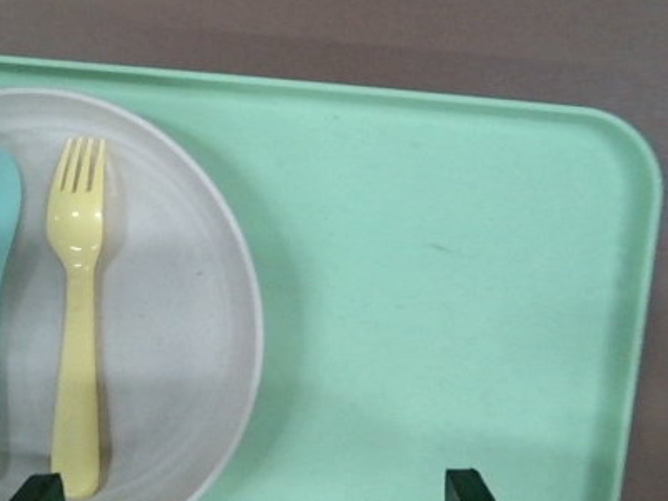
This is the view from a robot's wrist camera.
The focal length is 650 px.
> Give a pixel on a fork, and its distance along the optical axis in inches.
79,347, 11 inches
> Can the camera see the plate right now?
yes
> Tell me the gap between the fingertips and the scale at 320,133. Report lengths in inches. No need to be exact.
I can't find the scale in this picture.
